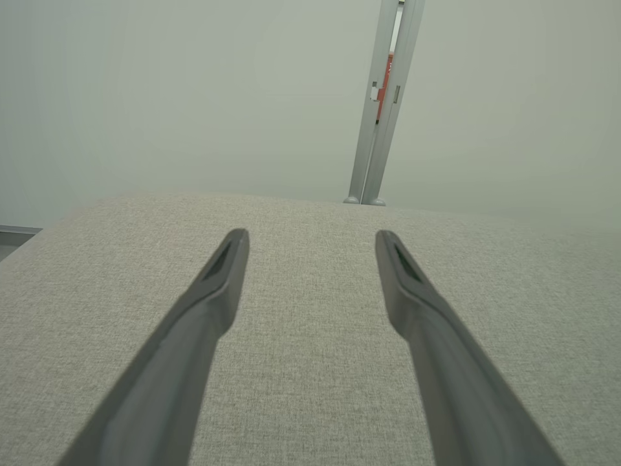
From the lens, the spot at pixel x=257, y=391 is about 0.205 metres away.
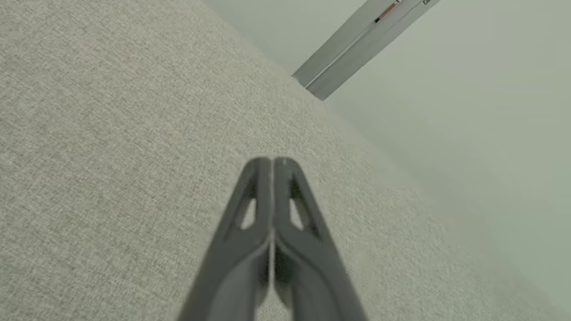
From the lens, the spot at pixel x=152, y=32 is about 0.307 metres away.
